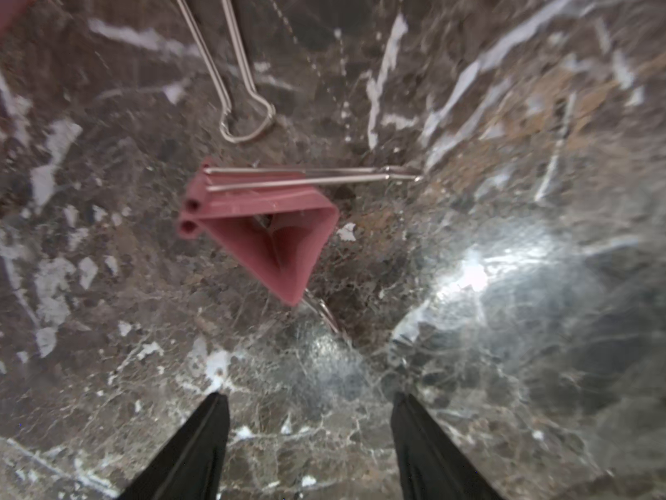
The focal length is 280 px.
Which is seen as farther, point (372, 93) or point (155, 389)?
point (155, 389)

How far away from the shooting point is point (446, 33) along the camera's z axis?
0.300 ft

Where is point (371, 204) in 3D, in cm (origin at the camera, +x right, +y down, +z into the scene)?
(1.4, -1.6, 10.5)

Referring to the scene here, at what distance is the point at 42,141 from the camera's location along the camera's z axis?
0.113 meters

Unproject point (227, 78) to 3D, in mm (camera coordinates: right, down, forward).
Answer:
(-39, -59, 100)

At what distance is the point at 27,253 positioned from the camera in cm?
12.6

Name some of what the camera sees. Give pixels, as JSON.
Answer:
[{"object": "pink clip", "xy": [260, 233]}]

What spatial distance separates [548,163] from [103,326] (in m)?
0.197

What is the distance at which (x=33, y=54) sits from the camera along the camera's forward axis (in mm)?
106

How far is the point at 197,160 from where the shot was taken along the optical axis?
4.25 inches

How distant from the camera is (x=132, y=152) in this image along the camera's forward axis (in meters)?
0.110

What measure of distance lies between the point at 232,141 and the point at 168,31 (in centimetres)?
4.4

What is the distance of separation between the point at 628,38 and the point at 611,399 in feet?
0.366

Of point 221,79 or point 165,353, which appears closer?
point 221,79

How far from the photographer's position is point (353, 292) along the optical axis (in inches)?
4.45

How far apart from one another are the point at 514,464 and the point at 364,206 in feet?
0.383

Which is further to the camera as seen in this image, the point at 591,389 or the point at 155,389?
the point at 155,389

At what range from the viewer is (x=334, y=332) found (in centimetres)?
11.8
